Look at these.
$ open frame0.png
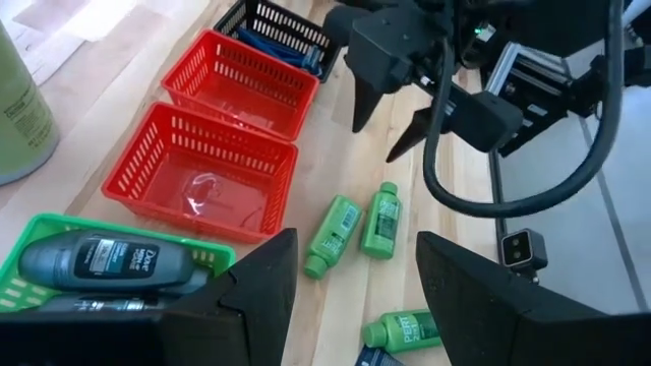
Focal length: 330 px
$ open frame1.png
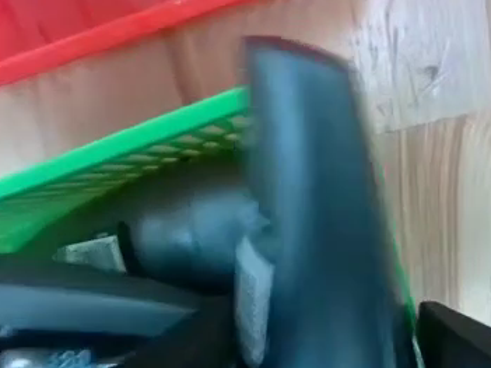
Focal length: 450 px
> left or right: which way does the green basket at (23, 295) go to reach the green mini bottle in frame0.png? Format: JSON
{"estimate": "right"}
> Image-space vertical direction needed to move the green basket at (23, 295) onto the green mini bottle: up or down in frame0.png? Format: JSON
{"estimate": "up"}
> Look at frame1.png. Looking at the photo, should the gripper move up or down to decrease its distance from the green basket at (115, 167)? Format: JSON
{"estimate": "up"}
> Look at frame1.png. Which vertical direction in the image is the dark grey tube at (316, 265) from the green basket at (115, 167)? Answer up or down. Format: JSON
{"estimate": "down"}
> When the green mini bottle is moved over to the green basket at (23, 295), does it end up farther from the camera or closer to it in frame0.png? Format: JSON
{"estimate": "closer"}
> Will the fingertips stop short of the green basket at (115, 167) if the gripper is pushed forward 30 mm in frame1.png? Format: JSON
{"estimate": false}
